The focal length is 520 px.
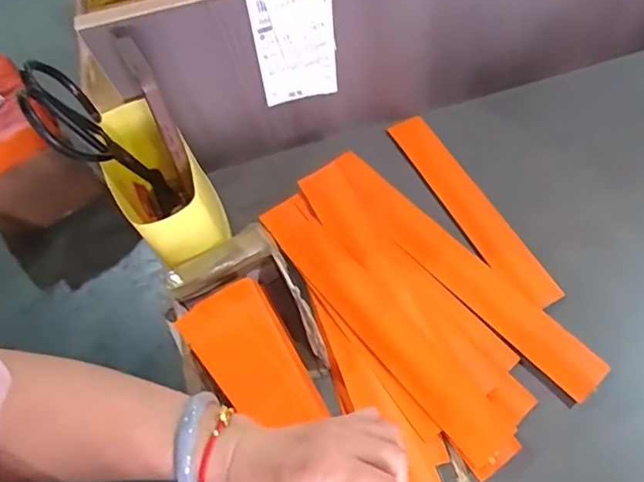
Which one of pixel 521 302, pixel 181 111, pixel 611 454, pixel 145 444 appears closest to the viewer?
pixel 145 444

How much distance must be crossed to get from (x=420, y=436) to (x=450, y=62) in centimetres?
38.8

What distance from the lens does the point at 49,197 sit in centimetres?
140.3

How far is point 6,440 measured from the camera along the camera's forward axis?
0.338 metres

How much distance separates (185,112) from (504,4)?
1.142 ft

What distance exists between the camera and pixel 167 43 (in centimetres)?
50.1

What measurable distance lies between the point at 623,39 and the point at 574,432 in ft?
1.517

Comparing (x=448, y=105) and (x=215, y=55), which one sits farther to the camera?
(x=448, y=105)

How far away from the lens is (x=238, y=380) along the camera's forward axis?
433mm

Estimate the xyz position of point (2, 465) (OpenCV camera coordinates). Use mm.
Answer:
(-188, 135, 341)

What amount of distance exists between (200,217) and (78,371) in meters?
0.152

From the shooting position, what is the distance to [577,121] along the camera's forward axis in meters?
0.552

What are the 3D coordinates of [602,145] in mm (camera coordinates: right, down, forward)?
(311, -107, 541)

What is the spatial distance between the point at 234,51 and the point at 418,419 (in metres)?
0.379

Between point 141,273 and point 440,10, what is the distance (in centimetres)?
106.6

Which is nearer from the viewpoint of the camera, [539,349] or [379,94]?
[539,349]

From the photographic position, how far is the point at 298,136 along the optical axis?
24.13 inches

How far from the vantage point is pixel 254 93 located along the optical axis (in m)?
0.555

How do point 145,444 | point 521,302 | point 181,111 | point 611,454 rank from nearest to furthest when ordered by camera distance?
point 145,444 < point 611,454 < point 521,302 < point 181,111

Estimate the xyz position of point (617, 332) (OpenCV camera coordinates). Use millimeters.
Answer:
(275, 85, 448)

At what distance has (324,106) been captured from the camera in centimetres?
58.6

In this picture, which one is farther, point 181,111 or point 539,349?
point 181,111

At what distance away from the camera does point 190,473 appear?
35.9 centimetres
